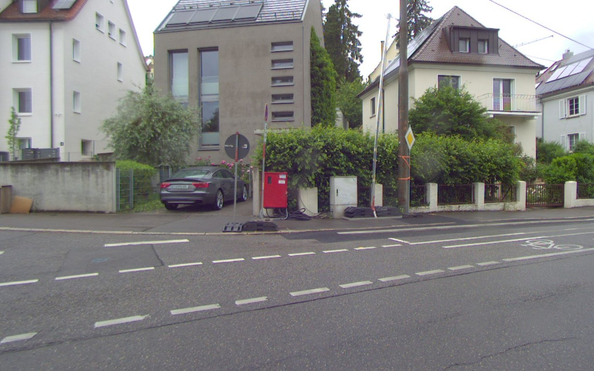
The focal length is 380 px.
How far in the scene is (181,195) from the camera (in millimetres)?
11829

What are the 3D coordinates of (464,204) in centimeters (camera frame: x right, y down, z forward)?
(631, 69, 1409)

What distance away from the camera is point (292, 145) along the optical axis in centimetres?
1148

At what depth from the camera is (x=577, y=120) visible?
3100cm

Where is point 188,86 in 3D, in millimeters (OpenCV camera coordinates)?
(-5488, -4800, 19270)

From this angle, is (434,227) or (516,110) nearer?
(434,227)

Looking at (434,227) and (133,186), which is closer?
(434,227)

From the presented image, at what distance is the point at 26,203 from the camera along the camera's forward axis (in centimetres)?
1202

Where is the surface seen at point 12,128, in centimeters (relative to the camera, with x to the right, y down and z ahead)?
(-1482, -289, 2031)

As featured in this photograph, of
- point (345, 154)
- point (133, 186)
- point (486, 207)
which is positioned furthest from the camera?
point (486, 207)

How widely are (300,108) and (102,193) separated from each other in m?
9.63

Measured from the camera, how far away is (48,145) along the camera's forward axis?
883 inches

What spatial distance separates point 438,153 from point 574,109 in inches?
1035

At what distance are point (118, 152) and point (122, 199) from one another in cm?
359

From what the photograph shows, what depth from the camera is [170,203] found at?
497 inches

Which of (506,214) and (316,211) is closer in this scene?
(316,211)

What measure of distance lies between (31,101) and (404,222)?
2258 centimetres

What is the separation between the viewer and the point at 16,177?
12.1m

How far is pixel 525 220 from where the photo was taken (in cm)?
1154

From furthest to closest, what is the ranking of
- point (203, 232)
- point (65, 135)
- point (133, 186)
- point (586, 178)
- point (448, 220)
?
point (65, 135) > point (586, 178) > point (133, 186) > point (448, 220) > point (203, 232)

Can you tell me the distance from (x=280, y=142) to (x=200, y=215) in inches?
121

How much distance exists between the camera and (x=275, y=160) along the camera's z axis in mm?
11454

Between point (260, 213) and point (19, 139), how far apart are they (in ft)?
59.1
